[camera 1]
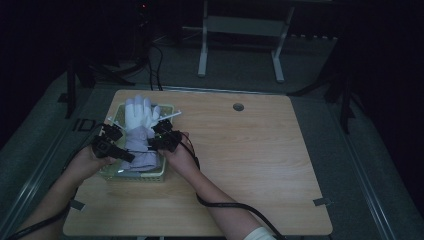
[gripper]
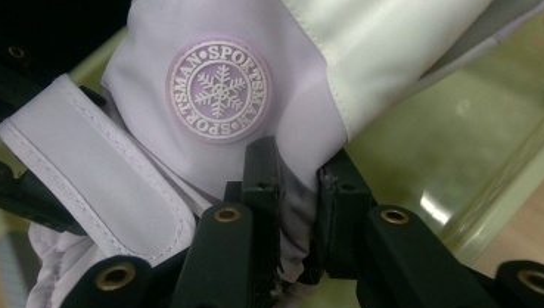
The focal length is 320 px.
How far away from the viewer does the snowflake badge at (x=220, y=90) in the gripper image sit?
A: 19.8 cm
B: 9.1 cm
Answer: B
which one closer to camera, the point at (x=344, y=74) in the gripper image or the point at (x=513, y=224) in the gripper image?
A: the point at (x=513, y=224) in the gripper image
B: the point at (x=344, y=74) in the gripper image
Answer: B
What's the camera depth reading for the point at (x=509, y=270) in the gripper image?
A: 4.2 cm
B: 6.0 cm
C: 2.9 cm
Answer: B
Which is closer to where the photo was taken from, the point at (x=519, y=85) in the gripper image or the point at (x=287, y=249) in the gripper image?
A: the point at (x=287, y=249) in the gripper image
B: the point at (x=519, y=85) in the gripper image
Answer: A
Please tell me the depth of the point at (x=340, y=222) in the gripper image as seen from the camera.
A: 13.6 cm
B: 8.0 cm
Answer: B
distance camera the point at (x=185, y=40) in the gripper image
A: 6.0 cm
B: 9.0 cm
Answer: B
